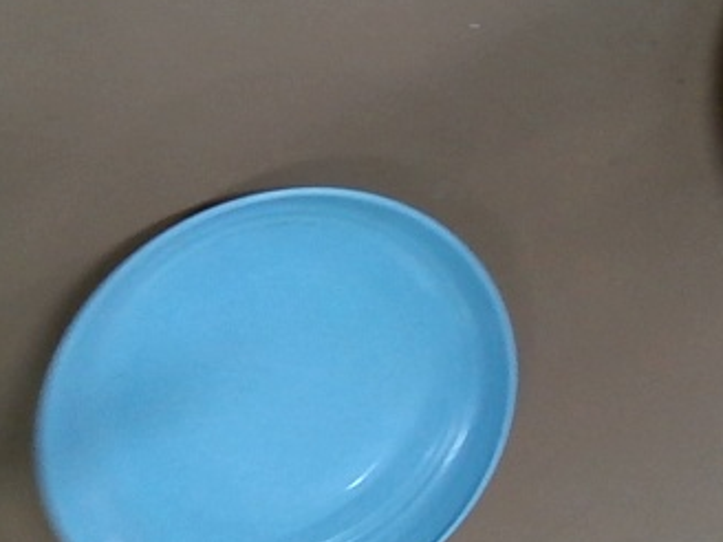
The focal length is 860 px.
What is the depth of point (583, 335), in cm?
42.4
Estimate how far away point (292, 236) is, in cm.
33.9
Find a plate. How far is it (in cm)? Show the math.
Pixel: (278, 397)
Opposite edges: (57, 534), (492, 286)
Span in the image = √((492 − 57)² + (534 − 286)²) = 501 px
Actual span ≈ 20.2 cm
Depth = focal length × actual span ÷ span in the image = 860 × 20.2 ÷ 501 = 34.7 cm
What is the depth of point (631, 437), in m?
0.457
